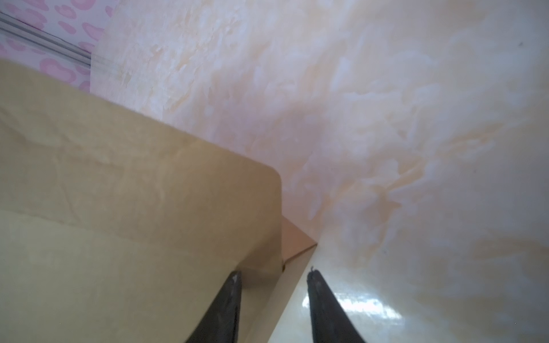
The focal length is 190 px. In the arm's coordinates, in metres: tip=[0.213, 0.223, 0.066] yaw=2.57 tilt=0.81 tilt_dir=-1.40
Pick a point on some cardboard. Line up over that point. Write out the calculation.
Cardboard: at (136, 211)
Where the gripper would land: (319, 252)
Gap right in the image ~ -0.037 m
Gap up in the image ~ 0.033 m
Image right, in the arm's axes = (cos(yaw), sin(yaw)) = (cos(2.57), sin(2.57)) = (-0.841, 0.541)
Image up, in the arm's axes = (-sin(yaw), cos(yaw)) = (-0.541, -0.841)
Move = gap right * image right + gap up * image up = -0.037 * (-0.841, 0.541) + 0.033 * (-0.541, -0.841) = (0.013, -0.048) m
Target = tip + move = (0.213, 0.223) + (0.013, -0.048) = (0.226, 0.175) m
Length of the move = sqrt(0.013**2 + (-0.048)**2) = 0.050 m
Lined up before moving (within 0.02 m)? 0.050 >= 0.02, so no
